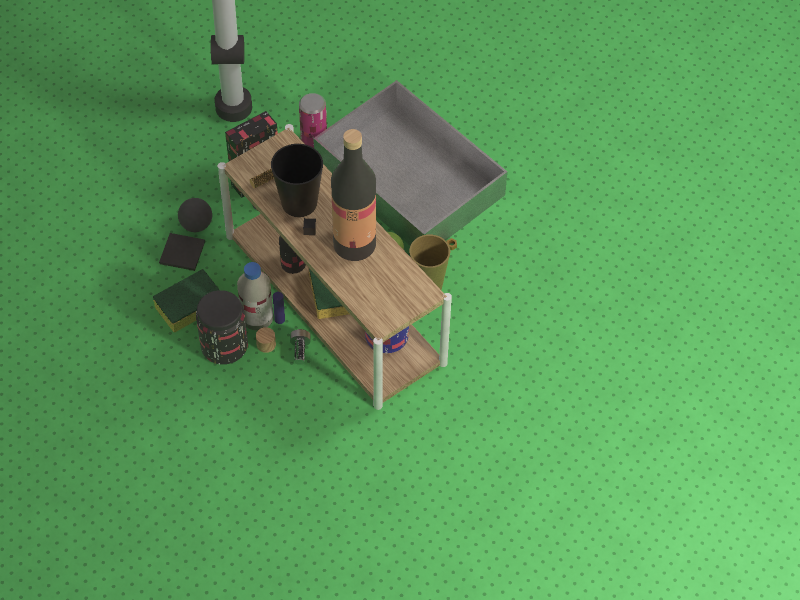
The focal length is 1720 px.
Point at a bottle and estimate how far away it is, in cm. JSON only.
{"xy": [255, 297], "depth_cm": 312.3}
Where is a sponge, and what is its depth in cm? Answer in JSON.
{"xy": [183, 299], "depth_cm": 320.7}
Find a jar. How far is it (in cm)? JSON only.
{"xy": [221, 327], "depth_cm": 306.7}
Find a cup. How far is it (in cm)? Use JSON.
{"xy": [431, 256], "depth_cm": 324.3}
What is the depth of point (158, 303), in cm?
320.2
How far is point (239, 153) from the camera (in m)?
3.27
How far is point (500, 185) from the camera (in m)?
3.35
